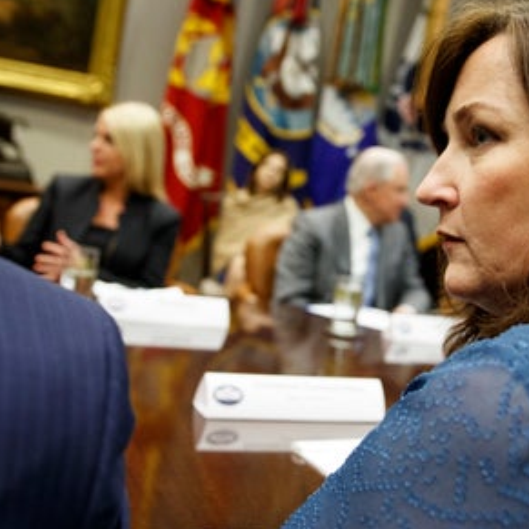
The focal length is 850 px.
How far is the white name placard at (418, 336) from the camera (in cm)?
241.6
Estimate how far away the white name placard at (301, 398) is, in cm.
154.6
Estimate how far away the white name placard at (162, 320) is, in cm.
208.2
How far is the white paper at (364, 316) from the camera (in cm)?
293.4
